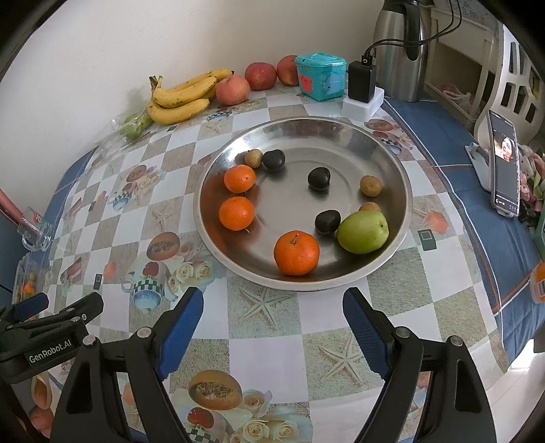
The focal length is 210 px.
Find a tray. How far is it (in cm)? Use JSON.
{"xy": [284, 202], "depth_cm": 23.7}
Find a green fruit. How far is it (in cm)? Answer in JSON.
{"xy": [362, 232], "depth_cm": 15.8}
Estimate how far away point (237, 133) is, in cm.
32.0
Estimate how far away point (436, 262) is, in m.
0.17
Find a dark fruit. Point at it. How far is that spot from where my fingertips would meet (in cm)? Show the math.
Where the fingertips would meet: at (273, 291), depth ≈ 12.9 cm
Dark fruit: at (328, 220), depth ≈ 19.0 cm
Forward = object depth - fingertip depth = 19.0 - 12.9 = 6.1 cm
Right of the fingertips ≈ 5.2 cm
Down from the fingertips ≈ -4.9 cm
Straight-line distance = √(forward² + right² + down²) = √(6.1² + 5.2² + (-4.9)²) = 9.4 cm
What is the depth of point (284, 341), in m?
0.17
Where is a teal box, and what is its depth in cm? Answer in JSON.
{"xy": [320, 73], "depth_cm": 28.2}
